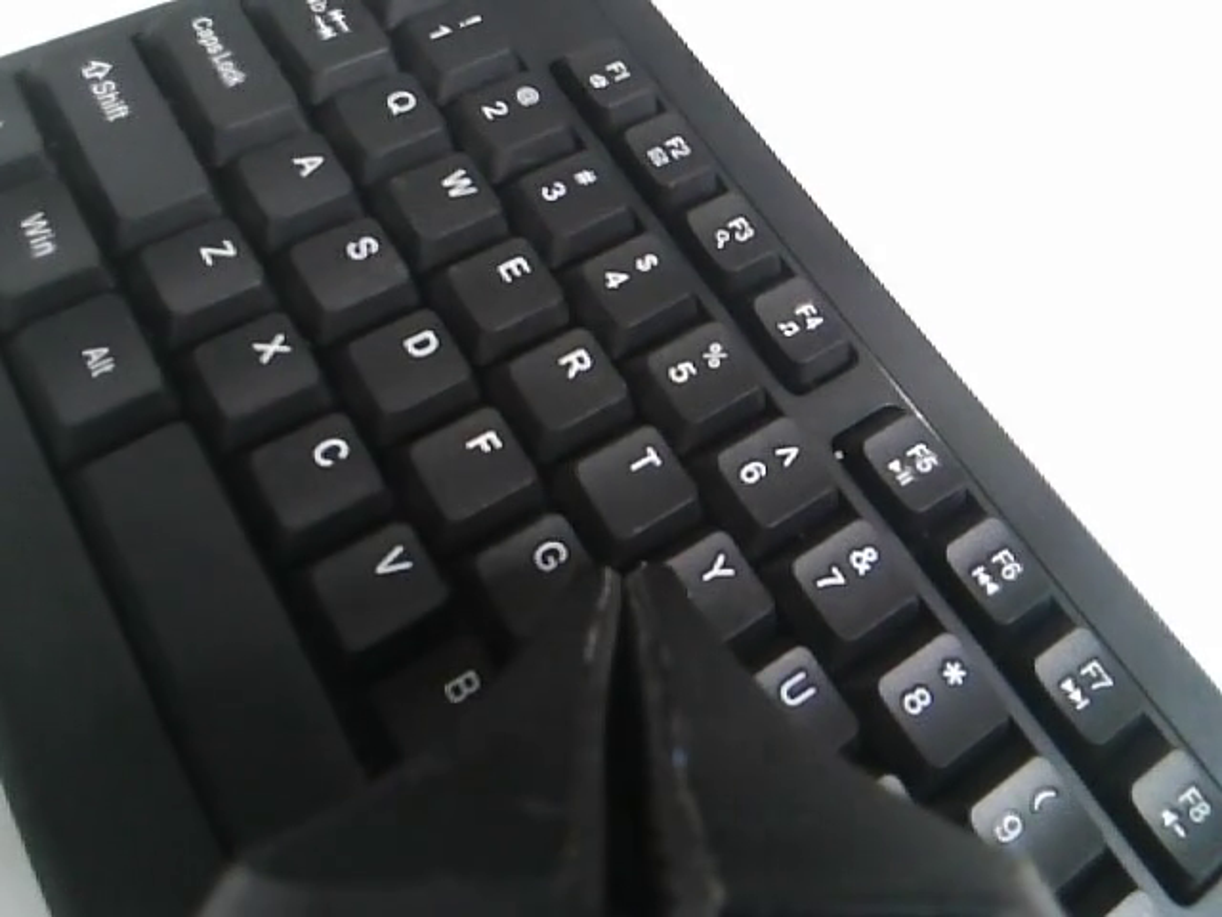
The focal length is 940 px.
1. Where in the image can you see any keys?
x=419, y=362
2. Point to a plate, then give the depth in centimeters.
I can't spot any plate.
